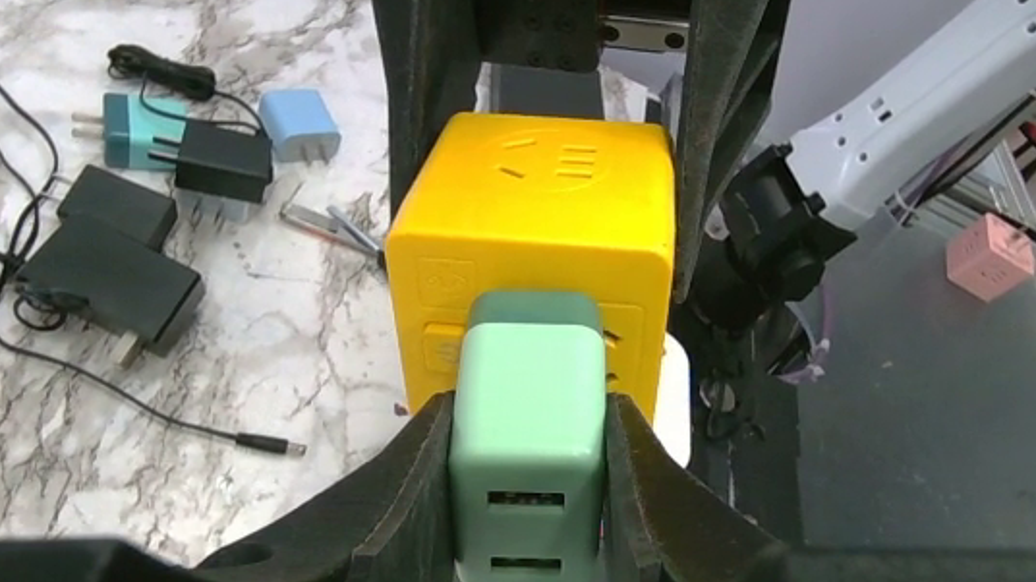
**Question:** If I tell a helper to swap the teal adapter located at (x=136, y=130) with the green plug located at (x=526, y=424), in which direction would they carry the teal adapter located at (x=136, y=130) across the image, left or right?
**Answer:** right

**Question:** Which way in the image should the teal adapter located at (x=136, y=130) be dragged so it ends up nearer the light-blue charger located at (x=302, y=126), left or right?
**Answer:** right

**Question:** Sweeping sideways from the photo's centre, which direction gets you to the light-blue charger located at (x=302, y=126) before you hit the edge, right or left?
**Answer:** left

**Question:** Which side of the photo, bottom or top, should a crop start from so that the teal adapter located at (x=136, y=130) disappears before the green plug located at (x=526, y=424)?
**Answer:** top

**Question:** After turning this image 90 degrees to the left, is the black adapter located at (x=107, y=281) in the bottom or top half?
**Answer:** bottom

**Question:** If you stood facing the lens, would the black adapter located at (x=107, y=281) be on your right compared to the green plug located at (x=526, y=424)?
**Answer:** yes

